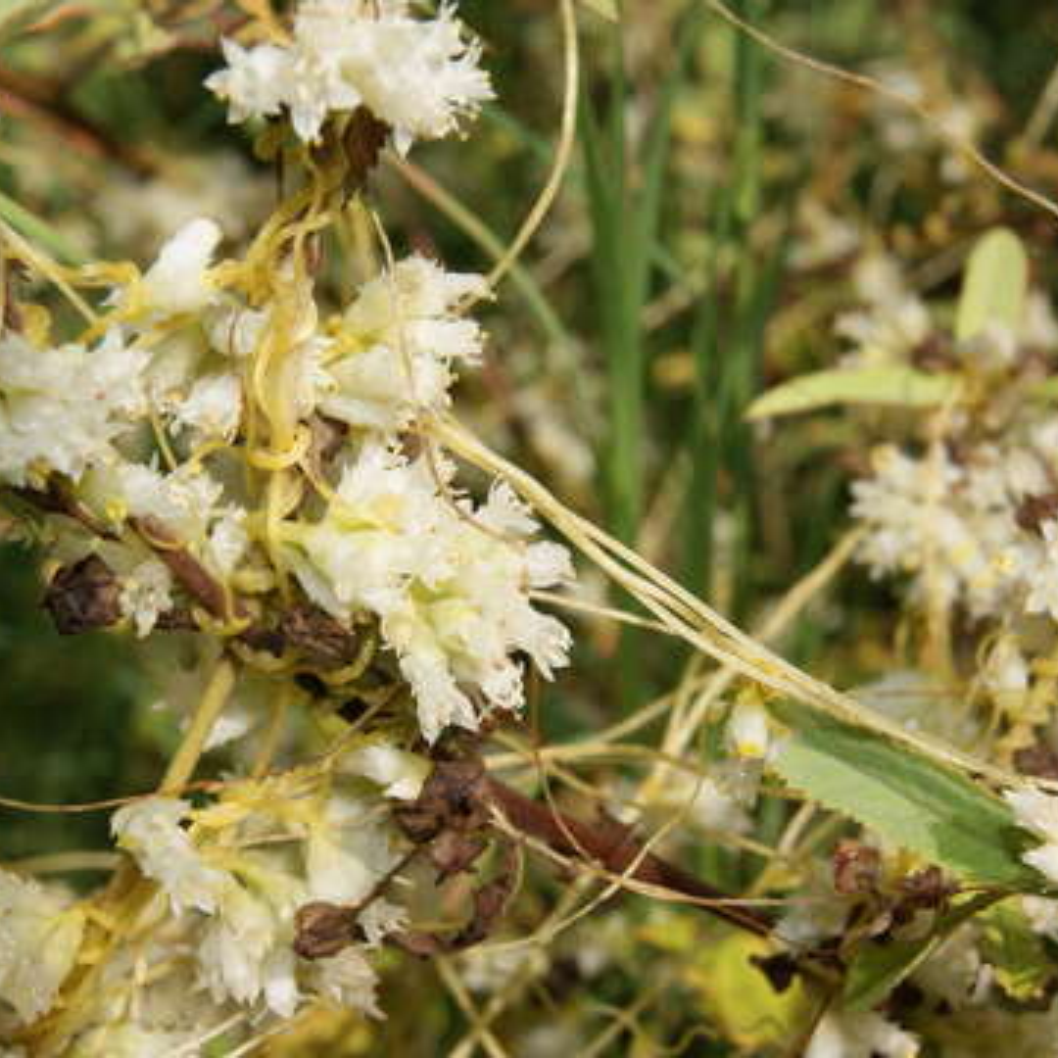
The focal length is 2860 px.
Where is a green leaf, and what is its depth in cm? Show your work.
Position in the image: (903, 797)
Opposite edges: (774, 712), (1035, 874)
Apparent size = √((1035 - 774)² + (874 - 712)²) = 307 px
True size ≈ 1.6 cm
Depth = focal length · true size / apparent size = 2860 · 1.6 / 307 = 14.9 cm
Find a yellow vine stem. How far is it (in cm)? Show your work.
Position in the image: (695, 612)
Opposite edges: (430, 430), (1018, 783)
Apparent size = √((1018 - 430)² + (783 - 430)²) = 686 px
True size ≈ 3.6 cm
Depth = focal length · true size / apparent size = 2860 · 3.6 / 686 = 15.0 cm
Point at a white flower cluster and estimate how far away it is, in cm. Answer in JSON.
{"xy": [1003, 551], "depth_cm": 16.8}
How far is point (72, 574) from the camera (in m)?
0.140
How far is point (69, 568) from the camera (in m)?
0.141
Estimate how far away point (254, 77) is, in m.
0.134
